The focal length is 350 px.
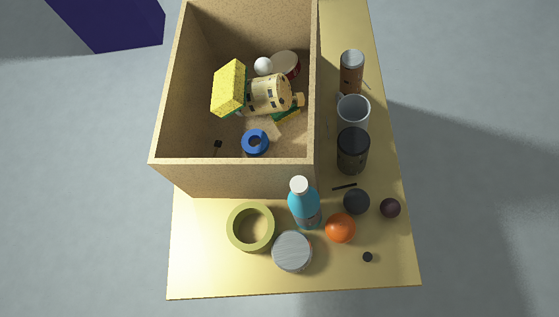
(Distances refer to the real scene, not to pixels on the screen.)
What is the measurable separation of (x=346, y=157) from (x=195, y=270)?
0.408m

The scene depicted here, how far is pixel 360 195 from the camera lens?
725mm

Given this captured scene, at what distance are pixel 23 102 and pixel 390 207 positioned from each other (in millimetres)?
2416

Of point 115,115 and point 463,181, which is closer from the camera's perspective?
point 463,181

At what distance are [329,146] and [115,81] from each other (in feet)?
5.927

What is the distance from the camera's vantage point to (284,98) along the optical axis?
73.0 cm

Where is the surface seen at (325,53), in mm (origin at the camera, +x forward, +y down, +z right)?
(941, -282, 124)

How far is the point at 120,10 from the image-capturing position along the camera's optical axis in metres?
1.964

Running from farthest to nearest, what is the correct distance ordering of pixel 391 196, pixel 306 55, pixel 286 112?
pixel 306 55, pixel 286 112, pixel 391 196

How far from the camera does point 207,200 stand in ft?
2.719

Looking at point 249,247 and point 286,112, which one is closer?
point 249,247

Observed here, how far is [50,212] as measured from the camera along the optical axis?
6.190 ft

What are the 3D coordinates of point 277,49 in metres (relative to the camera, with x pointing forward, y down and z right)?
(0.914, -0.282, -0.004)

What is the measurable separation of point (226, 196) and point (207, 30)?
409mm

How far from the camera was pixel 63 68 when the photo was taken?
2.279 m

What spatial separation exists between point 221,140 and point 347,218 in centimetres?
36.8

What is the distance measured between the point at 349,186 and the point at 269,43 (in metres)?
0.412

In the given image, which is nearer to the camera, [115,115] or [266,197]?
[266,197]

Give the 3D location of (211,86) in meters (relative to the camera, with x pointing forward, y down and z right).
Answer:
(0.934, -0.190, -0.181)

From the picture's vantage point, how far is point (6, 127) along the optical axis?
7.079ft

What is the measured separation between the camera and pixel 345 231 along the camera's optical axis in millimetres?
701

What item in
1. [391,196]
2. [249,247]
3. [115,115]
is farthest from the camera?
[115,115]

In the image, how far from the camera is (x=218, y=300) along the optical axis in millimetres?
1591
